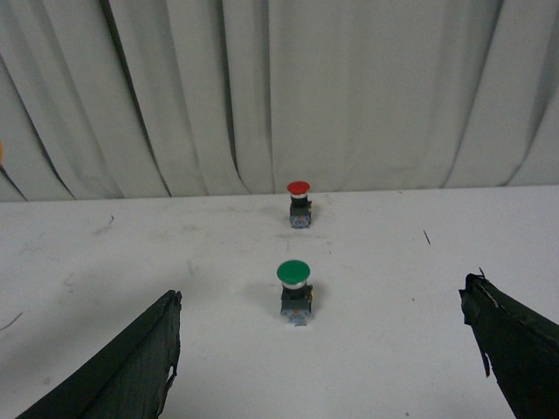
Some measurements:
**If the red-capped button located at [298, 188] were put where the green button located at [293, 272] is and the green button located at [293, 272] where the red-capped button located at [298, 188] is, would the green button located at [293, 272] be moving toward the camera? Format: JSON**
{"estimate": "no"}

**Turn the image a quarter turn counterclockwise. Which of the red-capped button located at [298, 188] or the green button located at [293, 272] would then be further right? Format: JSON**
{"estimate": "the green button"}

